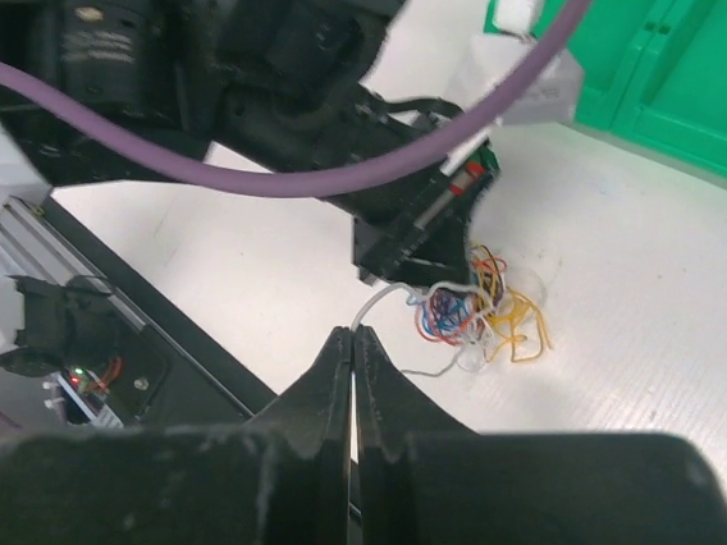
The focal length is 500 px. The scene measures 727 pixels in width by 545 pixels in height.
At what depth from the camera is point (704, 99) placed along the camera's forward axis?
0.382m

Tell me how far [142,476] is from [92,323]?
1.849 ft

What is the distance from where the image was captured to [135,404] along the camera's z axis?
0.527 meters

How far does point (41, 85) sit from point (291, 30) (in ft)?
0.294

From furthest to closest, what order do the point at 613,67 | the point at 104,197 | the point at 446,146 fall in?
the point at 104,197 > the point at 613,67 > the point at 446,146

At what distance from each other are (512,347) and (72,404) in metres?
0.503

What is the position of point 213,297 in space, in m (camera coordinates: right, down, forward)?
(-0.160, 0.027, 0.529)

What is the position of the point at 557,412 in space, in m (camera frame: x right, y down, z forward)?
(0.148, 0.107, 0.380)

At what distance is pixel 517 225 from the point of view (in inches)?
16.63

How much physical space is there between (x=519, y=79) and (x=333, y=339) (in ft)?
0.311

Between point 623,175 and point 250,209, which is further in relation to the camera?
point 250,209

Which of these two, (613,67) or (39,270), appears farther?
(39,270)

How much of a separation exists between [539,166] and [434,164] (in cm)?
21.2

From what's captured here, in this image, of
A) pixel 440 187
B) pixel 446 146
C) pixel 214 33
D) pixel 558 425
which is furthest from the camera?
pixel 558 425

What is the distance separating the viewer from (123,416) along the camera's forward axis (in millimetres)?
530

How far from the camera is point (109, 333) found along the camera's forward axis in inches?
21.24

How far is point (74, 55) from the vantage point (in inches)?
7.19

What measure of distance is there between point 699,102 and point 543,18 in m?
0.150

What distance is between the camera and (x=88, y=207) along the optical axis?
0.639 meters

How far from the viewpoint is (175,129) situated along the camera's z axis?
0.681 ft

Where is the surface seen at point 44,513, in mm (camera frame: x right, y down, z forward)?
(-20, 15, 30)

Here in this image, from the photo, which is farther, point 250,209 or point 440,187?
point 250,209

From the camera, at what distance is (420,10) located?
19.92 inches
